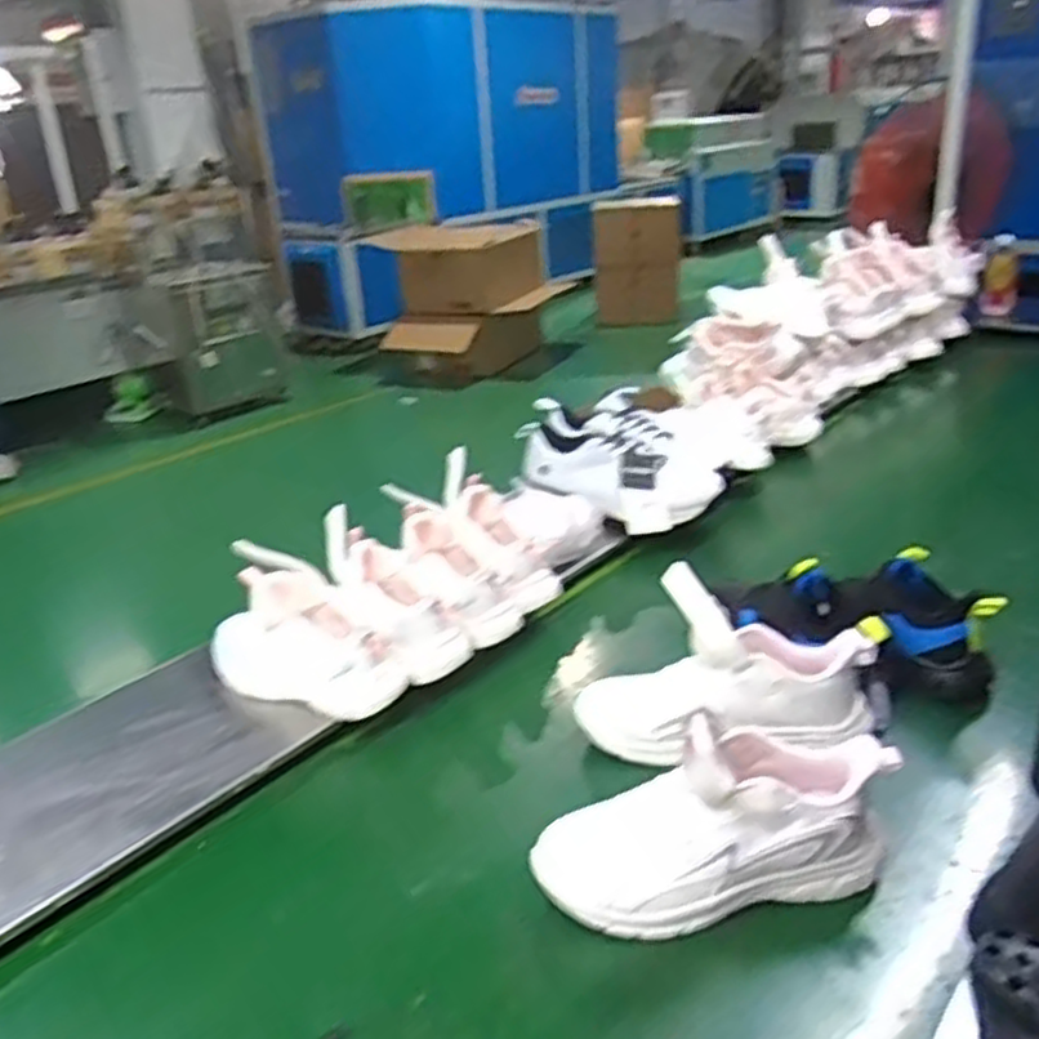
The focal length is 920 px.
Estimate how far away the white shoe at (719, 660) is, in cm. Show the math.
Opposite edges: (572, 710), (873, 710)
Actual span parallel to the image plane ≈ 28.3 cm
Span in the image = 873 - 572 = 301 px
Distance = focal length * actual span / span in the image = 920 * 28.3 / 301 = 86.5 cm
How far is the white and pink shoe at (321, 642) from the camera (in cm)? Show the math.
Opposite edges: (214, 631), (408, 681)
Actual span parallel to the image plane ≈ 21.0 cm
Span in the image = sqrt((408 - 214)^2 + (681 - 631)^2) = 200 px
Distance = focal length * actual span / span in the image = 920 * 21.0 / 200 = 96.6 cm
